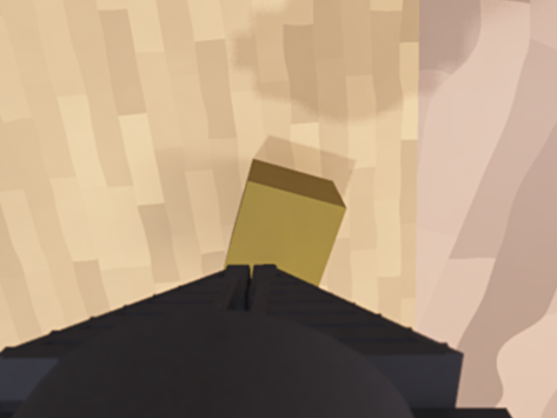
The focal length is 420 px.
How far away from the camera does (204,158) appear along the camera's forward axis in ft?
0.804

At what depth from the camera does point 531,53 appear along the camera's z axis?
22.8 cm

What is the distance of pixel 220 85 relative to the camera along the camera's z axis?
23.2 centimetres

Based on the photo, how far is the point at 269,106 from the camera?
0.236 meters

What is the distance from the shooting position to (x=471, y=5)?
220mm

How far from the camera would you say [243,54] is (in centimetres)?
22.6

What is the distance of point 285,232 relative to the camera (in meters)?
0.207

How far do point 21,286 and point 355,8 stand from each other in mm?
258

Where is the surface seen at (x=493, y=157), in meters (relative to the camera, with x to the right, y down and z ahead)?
(0.129, -0.031, 0.248)

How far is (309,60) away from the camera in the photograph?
22.8cm

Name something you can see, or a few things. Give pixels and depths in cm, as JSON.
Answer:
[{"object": "cube", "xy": [286, 221], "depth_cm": 20.6}]

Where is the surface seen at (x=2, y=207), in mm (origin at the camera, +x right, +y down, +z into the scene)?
(-161, -1, 253)
